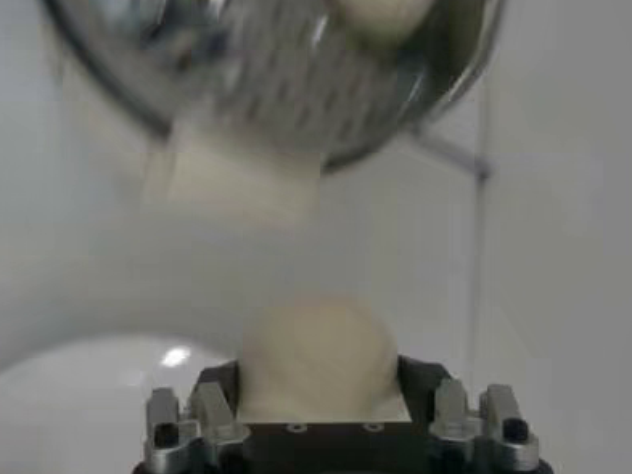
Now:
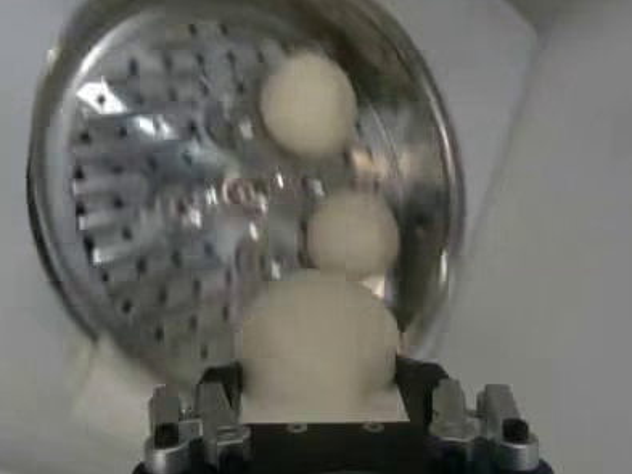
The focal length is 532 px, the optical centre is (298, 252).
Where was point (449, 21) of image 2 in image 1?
out of view
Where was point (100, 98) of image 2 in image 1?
out of view
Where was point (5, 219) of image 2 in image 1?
[21, 102]
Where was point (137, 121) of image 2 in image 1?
out of view
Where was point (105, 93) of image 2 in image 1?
out of view
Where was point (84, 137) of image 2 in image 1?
out of view
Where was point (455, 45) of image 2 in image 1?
out of view
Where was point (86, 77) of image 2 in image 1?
out of view
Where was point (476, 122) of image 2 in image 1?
out of view
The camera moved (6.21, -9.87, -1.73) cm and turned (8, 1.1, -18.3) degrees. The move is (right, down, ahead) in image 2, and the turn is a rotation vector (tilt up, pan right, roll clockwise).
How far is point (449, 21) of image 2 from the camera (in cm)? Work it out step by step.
Same point in image 1: out of view, so can't triangulate
Estimated depth: about 71.6 cm
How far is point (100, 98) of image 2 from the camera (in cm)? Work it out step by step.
Same point in image 1: out of view, so can't triangulate
Estimated depth: about 35.2 cm
